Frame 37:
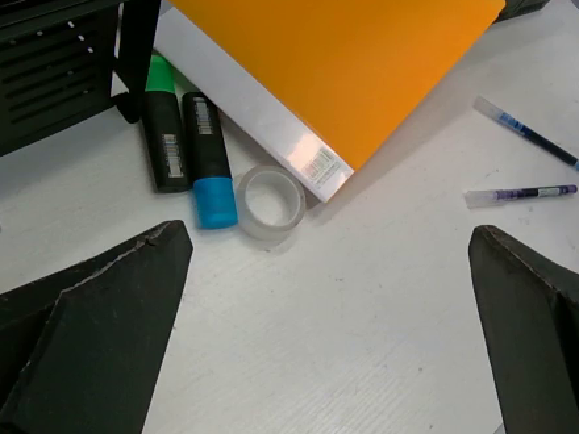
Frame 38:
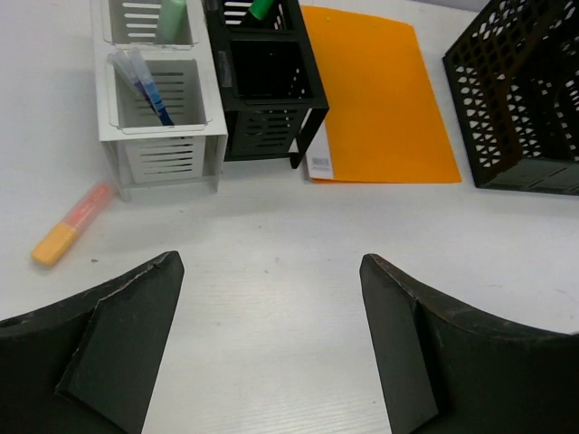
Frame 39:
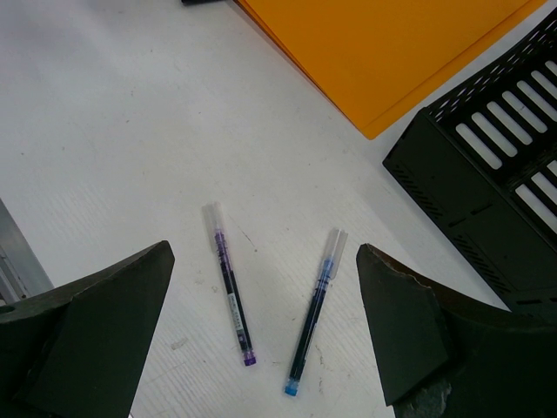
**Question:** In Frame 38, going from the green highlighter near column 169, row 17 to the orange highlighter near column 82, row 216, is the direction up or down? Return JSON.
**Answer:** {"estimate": "down"}

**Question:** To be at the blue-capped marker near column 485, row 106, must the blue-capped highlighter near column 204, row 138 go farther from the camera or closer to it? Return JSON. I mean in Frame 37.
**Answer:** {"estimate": "farther"}

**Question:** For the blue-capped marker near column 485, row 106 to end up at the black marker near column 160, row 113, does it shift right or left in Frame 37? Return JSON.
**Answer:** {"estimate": "left"}

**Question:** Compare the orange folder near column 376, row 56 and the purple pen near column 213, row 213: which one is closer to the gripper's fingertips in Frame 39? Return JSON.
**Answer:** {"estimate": "purple pen"}

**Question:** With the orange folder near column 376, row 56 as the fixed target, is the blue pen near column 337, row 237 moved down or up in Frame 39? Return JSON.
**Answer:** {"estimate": "up"}

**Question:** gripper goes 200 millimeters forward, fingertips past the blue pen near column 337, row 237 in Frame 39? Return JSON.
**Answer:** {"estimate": true}

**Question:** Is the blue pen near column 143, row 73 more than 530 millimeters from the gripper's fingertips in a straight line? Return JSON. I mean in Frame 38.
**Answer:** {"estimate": false}

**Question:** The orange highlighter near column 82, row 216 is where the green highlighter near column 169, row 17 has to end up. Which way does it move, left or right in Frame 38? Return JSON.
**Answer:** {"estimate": "left"}

